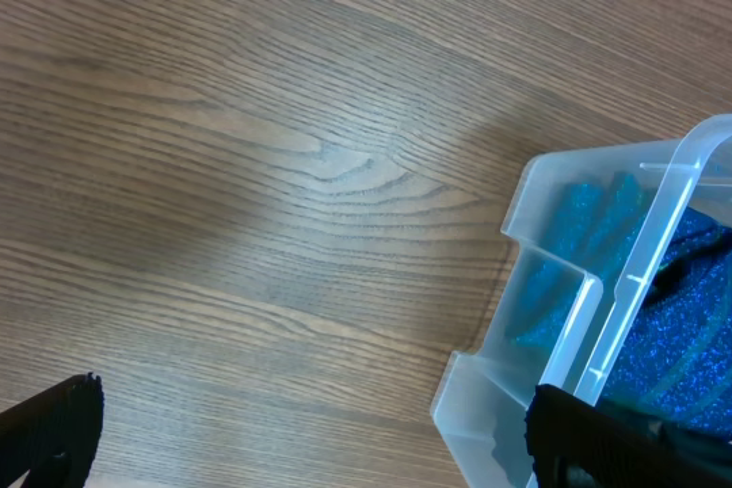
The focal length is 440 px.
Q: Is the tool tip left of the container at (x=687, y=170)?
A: yes
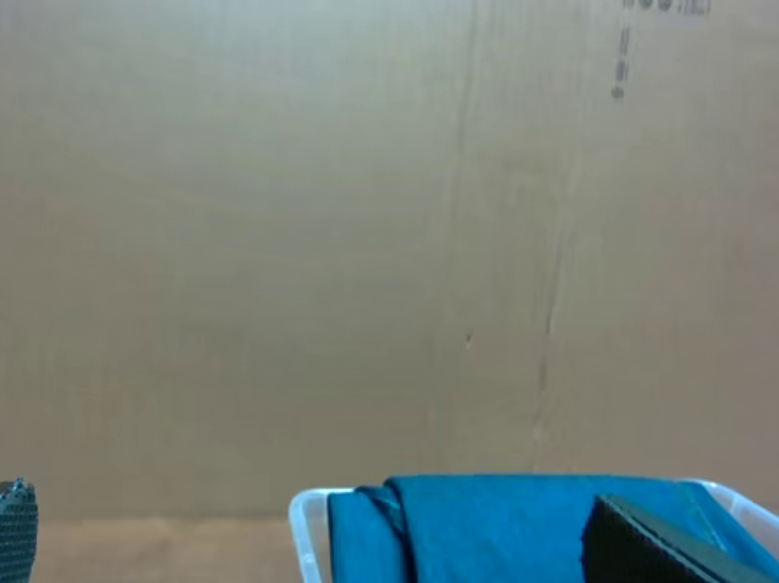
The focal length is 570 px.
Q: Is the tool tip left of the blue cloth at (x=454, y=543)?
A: yes
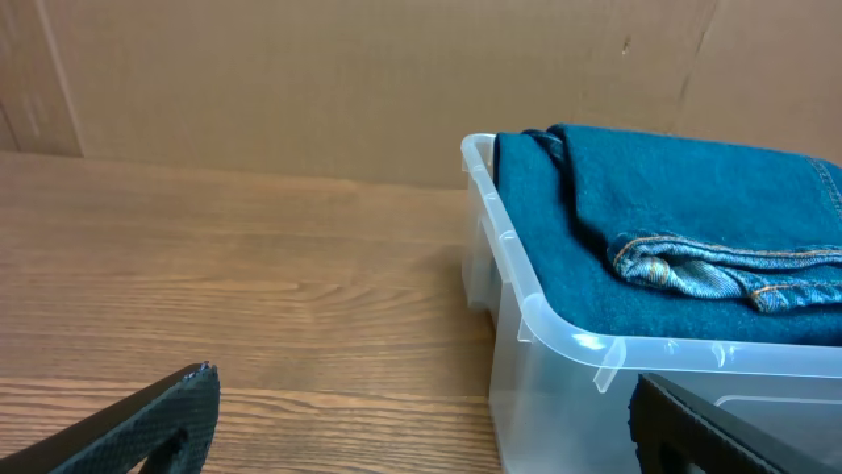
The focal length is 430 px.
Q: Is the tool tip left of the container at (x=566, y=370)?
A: yes
